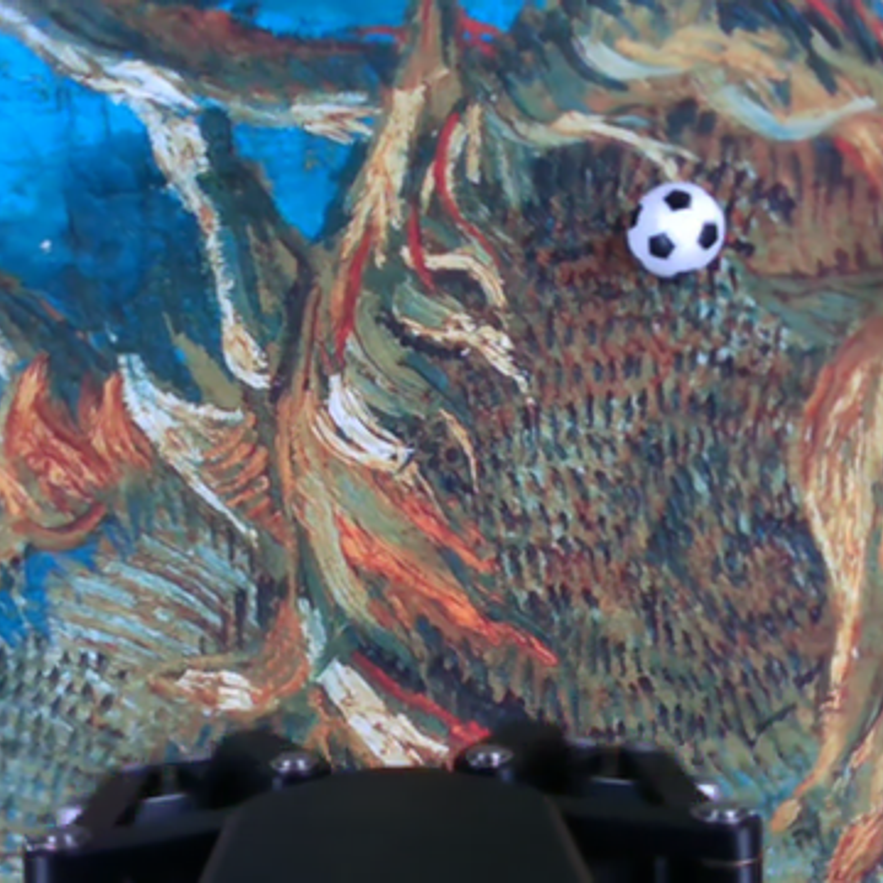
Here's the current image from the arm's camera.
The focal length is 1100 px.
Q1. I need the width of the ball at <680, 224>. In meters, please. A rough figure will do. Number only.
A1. 0.04

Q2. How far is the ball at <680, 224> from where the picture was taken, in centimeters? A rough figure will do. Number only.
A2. 42

